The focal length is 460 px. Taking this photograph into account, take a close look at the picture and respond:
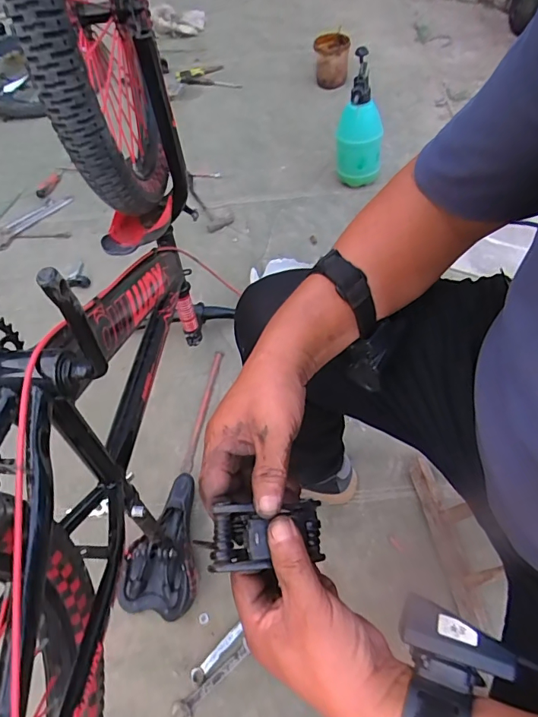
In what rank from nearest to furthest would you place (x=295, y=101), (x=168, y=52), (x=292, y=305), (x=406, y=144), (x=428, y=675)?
(x=428, y=675) → (x=292, y=305) → (x=406, y=144) → (x=295, y=101) → (x=168, y=52)

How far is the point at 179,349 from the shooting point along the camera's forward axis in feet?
3.394

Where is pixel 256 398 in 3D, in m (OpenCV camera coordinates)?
(-0.009, 0.029, 0.336)

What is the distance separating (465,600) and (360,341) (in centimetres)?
55.6

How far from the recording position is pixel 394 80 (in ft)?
4.708

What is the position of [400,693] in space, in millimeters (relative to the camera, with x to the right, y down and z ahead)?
(80, 205, 280)

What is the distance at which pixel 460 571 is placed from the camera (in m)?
0.735

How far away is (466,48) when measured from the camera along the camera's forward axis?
1.521 meters

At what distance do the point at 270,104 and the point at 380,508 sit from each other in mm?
1367

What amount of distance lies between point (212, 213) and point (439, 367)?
0.982 metres

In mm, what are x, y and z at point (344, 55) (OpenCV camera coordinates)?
(229, -918, 1393)

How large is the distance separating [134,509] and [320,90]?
1433 millimetres

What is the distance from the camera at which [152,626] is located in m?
0.747

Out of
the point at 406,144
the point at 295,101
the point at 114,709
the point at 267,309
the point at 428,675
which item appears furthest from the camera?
the point at 295,101

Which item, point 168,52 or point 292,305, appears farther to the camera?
point 168,52

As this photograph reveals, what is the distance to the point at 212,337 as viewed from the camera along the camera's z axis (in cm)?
106.6

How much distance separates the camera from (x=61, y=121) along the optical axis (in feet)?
1.512

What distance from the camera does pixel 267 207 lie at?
4.209 feet

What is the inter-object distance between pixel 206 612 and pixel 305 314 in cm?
62.7

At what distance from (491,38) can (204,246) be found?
1.229m

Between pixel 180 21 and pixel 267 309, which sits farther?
pixel 180 21

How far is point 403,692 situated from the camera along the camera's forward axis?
0.281 m

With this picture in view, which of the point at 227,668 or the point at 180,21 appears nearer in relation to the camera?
the point at 227,668
